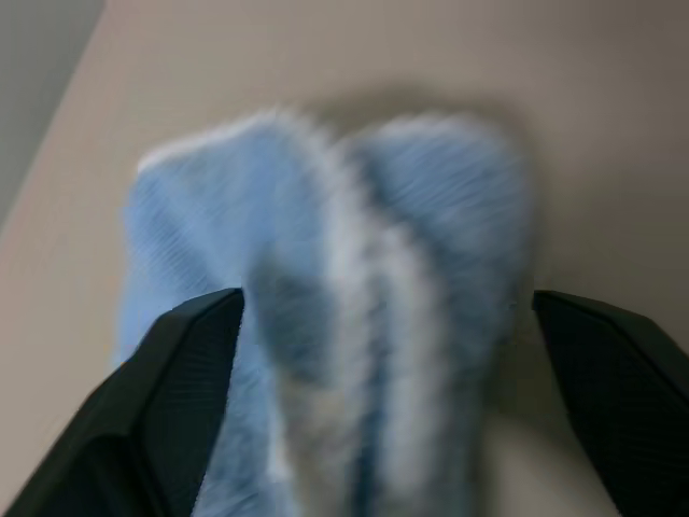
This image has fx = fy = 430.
Input: Distance between the spot at pixel (324,275) and the spot at pixel (314,327) please
(Unit: centimetres) No need to be exact.
Output: about 1cm
Input: Distance between the spot at pixel (664,380) and the spot at pixel (328,399) please
(Unit: centimetres) No need to be exact.
Output: about 6cm
Input: Distance between the cloth at (355,324) and the spot at pixel (135,390) please
(Unit: centimetres) No need to be exact.
Output: about 4cm
Input: Distance between the spot at pixel (187,277) and the spot at pixel (439,134) please
(Unit: centimetres) No need to be exact.
Output: about 8cm
